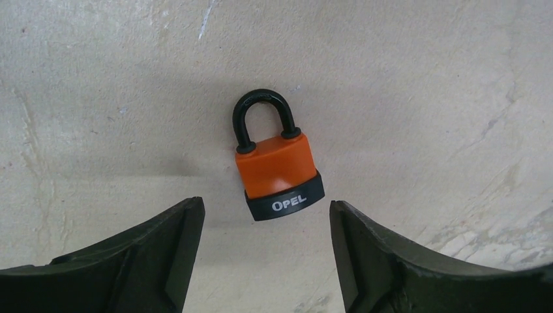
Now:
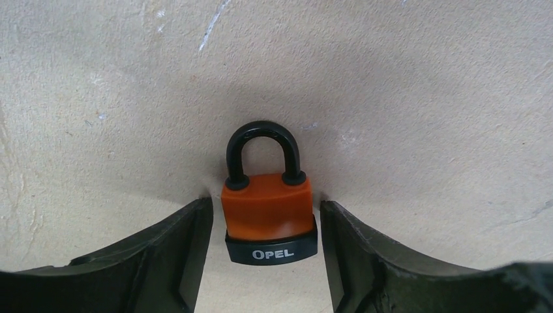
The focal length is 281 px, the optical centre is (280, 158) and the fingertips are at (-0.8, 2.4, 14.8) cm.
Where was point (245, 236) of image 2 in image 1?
[261, 192]
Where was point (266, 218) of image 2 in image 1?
[275, 171]
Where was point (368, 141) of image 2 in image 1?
[343, 94]
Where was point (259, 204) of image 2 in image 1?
[269, 159]
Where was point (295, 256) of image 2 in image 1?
[307, 200]
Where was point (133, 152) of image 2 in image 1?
[151, 139]
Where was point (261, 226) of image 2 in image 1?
[272, 180]
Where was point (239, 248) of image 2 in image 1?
[259, 205]
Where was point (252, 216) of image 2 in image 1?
[264, 172]
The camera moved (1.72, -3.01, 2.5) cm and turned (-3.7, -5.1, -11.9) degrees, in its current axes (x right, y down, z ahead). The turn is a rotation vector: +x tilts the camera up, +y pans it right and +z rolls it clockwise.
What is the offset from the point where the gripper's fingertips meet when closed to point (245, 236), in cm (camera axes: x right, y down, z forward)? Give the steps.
Same point in image 1: (261, 192)
Lens distortion: small
With the camera's turn undone = (261, 192) rotated by (3.7, 5.1, 11.9) degrees = (281, 172)
Disparity in y = 172 - 236 = -64 px
Pixels from centre = 172 - 158 = 14 px
Depth = (focal length * move down - pixels from centre * move ahead) / disparity = (281 * (-3.01) - 14 * 2.5) / (-64) = (-845.81 - 35) / (-64) = -880.81 / (-64) = 13.8 cm
Right of the camera = (x - centre x) * depth / focal length = (245 - 280) * 13.8 / 281 = -1.7 cm
Down from the camera = (y - centre y) * depth / focal length = (236 - 158) * 13.8 / 281 = 3.8 cm
Offset = (right, down, depth) - fingertips = (-1.7, 3.8, 13.8) - (-0.8, 2.4, 14.8) = (-0.9, 1.4, -1.0) cm
Between the fingers? yes
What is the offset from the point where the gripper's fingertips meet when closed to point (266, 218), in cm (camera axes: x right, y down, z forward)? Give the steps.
Same point in image 1: (275, 171)
Lens distortion: small
With the camera's turn undone = (275, 171) rotated by (3.7, 5.1, 11.9) degrees = (299, 154)
Disparity in y = 154 - 218 = -64 px
Pixels from centre = 154 - 158 = -4 px
Depth = (focal length * move down - pixels from centre * move ahead) / disparity = (281 * (-3.01) - (-4) * 2.5) / (-64) = (-845.81 - (-10)) / (-64) = -835.81 / (-64) = 13.1 cm
Right of the camera = (x - centre x) * depth / focal length = (266 - 280) * 13.1 / 281 = -0.7 cm
Down from the camera = (y - centre y) * depth / focal length = (218 - 158) * 13.1 / 281 = 2.8 cm
Offset = (right, down, depth) - fingertips = (-0.7, 2.8, 13.1) - (-0.8, 2.4, 14.8) = (0.1, 0.4, -1.7) cm
Between the fingers? maybe
